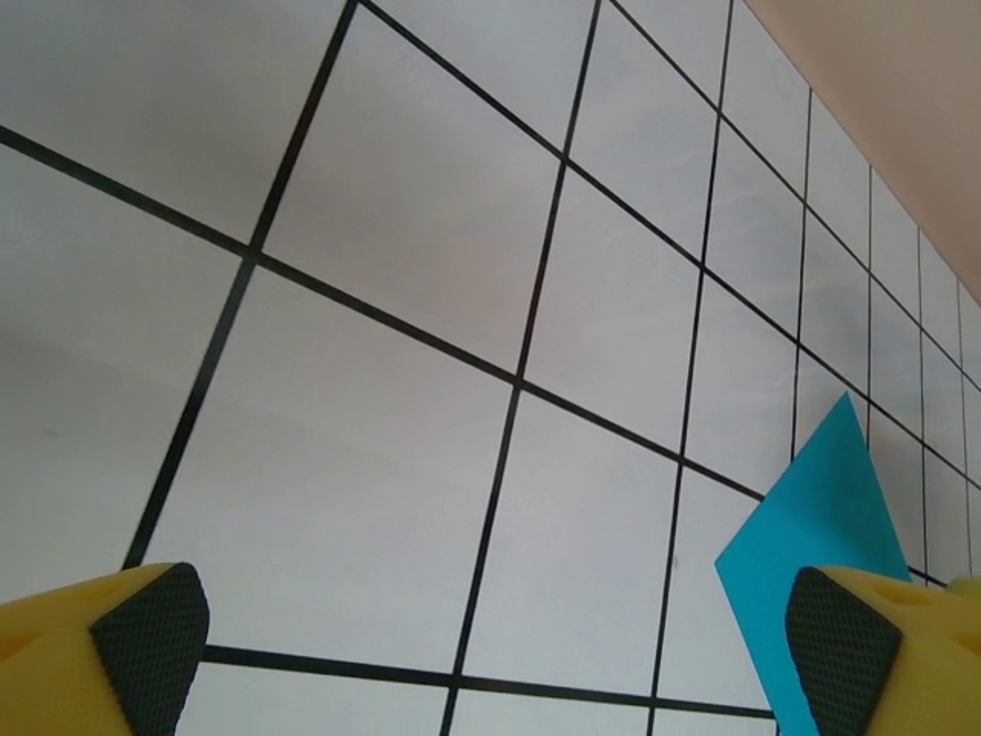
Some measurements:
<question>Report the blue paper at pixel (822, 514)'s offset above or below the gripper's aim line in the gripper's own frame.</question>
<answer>Down 15.7 centimetres</answer>
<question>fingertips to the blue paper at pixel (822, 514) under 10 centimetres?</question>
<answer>No</answer>
